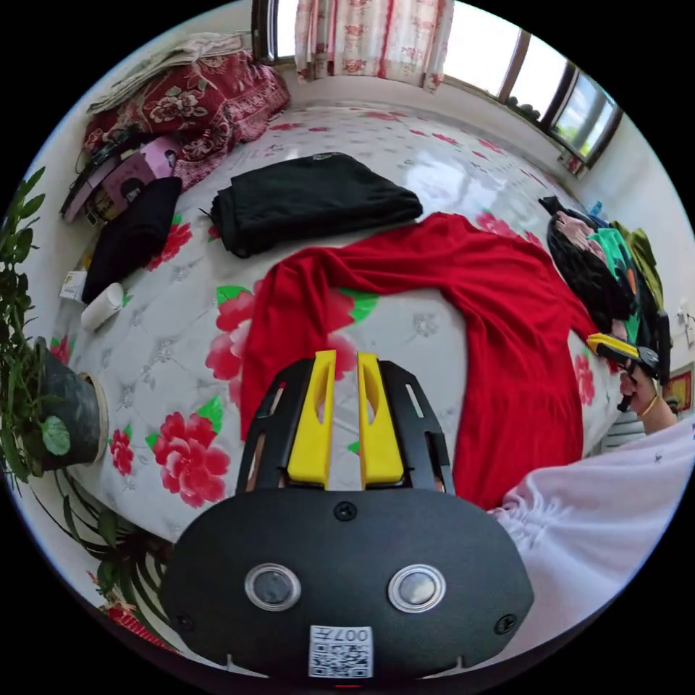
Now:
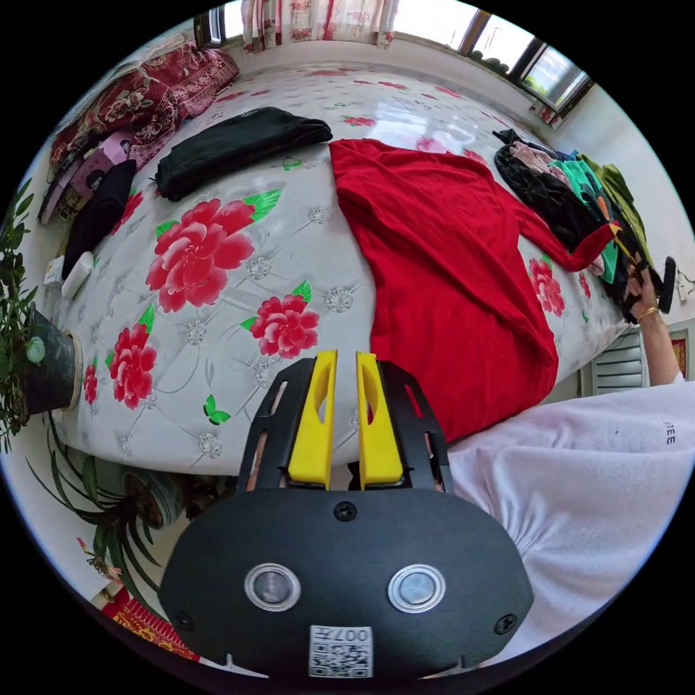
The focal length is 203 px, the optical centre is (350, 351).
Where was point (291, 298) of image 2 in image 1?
hidden
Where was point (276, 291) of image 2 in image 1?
hidden
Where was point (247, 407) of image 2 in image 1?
hidden
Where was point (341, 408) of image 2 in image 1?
hidden
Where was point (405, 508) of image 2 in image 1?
on the gripper
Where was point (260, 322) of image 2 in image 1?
hidden
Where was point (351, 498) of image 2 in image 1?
on the gripper
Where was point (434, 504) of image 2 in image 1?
on the gripper
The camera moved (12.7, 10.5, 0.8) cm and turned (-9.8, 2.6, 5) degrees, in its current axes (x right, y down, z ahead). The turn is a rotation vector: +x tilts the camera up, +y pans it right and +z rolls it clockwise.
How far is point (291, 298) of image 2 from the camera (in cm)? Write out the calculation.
Match in image 1: hidden, so can't triangulate
Depth by eye ~ 23.2 cm
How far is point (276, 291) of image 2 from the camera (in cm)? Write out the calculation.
Match in image 1: hidden, so can't triangulate
Depth by eye ~ 23.1 cm
